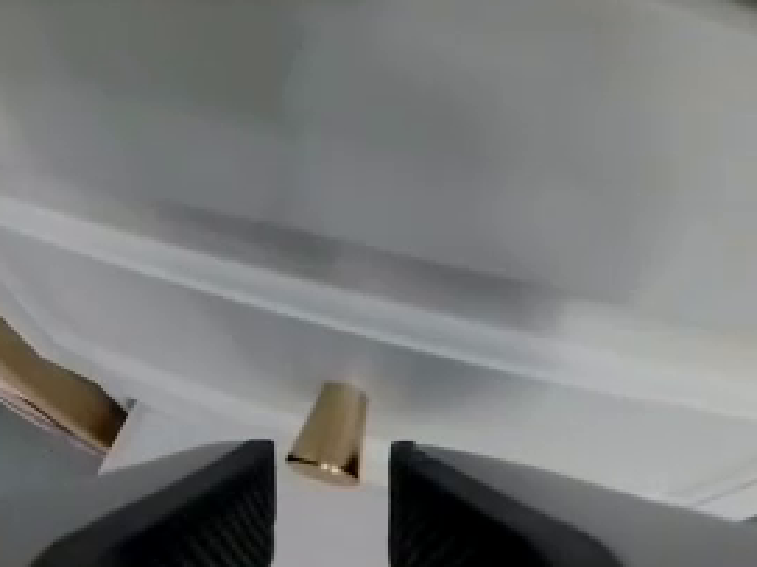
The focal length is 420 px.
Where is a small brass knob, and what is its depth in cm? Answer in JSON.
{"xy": [331, 428], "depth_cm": 11.4}
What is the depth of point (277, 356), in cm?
12.1
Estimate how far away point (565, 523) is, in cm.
6.2
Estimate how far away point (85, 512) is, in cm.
6.1
